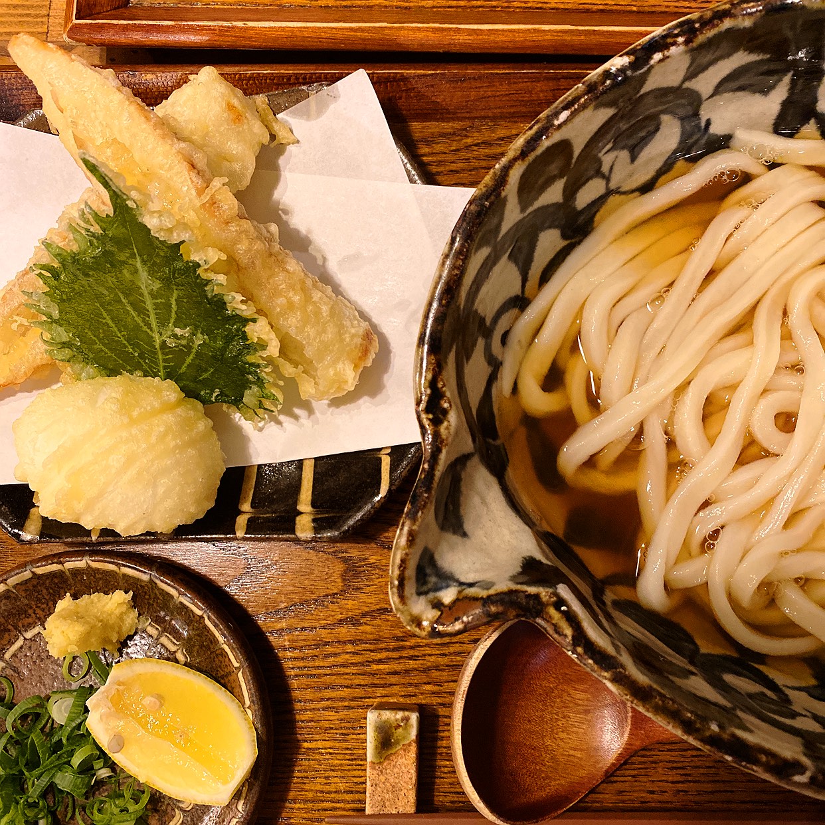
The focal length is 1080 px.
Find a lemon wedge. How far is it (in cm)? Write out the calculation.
Location: (173, 729)
Opposite edges: (101, 688), (248, 776)
Apparent span = sqrt((248 - 101)**2 + (776 - 688)**2) = 171 px
Actual span ~ 5.2 cm
Depth = focal length * actual span / apparent span = 1080 * 5.2 / 171 = 32.8 cm
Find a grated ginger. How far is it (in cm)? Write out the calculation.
Location: (90, 623)
Opposite edges: (44, 637), (135, 610)
Apparent span = sqrt((135 - 44)**2 + (637 - 610)**2) = 95 px
Actual span ~ 2.9 cm
Depth = focal length * actual span / apparent span = 1080 * 2.9 / 95 = 33.0 cm
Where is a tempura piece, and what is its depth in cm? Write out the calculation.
Location: (200, 215)
Opposite edges: (19, 34), (358, 374)
Apparent span = sqrt((358 - 19)**2 + (374 - 34)**2) = 480 px
Actual span ~ 14.8 cm
Depth = focal length * actual span / apparent span = 1080 * 14.8 / 480 = 33.3 cm
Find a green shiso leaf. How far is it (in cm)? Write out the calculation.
Location: (147, 313)
Opposite edges: (45, 244), (278, 404)
Apparent span = sqrt((278 - 45)**2 + (404 - 244)**2) = 283 px
Actual span ~ 8.6 cm
Depth = focal length * actual span / apparent span = 1080 * 8.6 / 283 = 32.8 cm
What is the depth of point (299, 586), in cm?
34.0
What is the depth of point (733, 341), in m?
0.293
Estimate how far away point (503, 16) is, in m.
0.356
